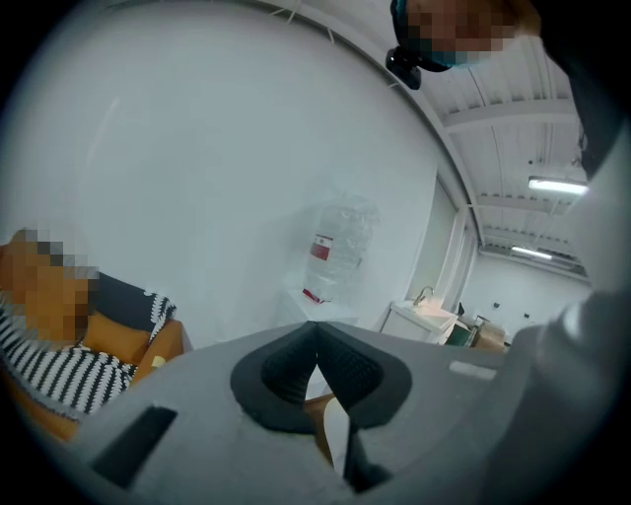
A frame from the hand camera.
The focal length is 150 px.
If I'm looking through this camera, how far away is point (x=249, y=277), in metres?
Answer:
Roughly 0.713 m from the viewpoint.
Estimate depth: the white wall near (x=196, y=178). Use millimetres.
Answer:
The camera is 521 mm from the white wall near (x=196, y=178).
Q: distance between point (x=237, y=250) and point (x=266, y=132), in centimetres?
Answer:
They're about 59.9 cm apart.
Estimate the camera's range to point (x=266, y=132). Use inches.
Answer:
Around 23.8 in.
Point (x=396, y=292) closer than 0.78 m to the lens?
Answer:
no
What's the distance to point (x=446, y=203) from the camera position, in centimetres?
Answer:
203.9 cm.
